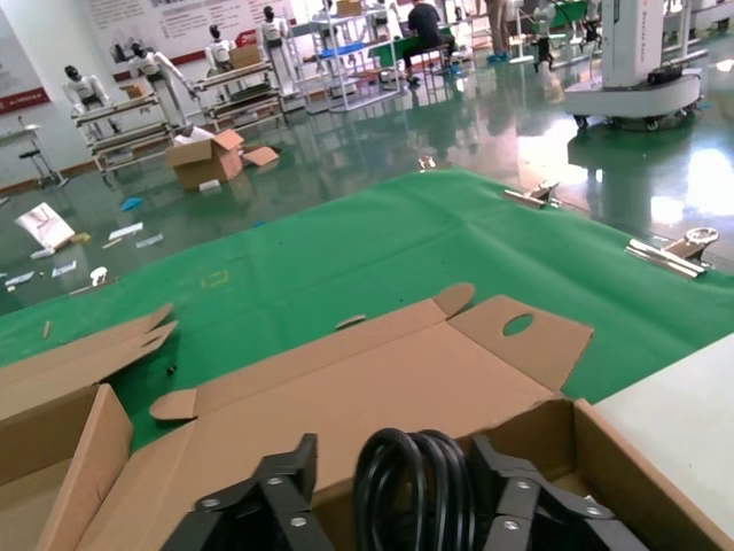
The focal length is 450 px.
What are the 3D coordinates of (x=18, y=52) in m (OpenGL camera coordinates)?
(-4.425, 2.856, -5.616)

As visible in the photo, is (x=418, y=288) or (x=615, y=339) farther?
(x=418, y=288)

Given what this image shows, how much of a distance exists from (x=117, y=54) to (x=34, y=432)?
6963 mm

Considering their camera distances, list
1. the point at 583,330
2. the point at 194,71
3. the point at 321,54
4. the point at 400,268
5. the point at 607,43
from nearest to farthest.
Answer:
the point at 583,330, the point at 400,268, the point at 607,43, the point at 321,54, the point at 194,71

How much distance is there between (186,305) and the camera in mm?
574

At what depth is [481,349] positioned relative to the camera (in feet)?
1.080

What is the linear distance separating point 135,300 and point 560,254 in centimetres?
55.3

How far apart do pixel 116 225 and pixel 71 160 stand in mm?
3452

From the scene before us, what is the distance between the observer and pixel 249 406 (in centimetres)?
36.8

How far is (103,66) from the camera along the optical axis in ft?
19.283

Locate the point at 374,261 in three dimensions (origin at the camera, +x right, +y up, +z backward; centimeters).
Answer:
(0.6, 2.1, -55.5)

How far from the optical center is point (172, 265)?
0.707 meters

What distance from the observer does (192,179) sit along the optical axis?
4078 mm

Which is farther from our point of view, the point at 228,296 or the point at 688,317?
the point at 228,296

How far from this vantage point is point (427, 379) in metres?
0.325

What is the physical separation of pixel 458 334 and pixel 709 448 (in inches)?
6.89

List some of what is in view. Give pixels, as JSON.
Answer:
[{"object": "black power cord", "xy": [419, 488]}]

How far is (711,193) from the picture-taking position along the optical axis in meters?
2.054
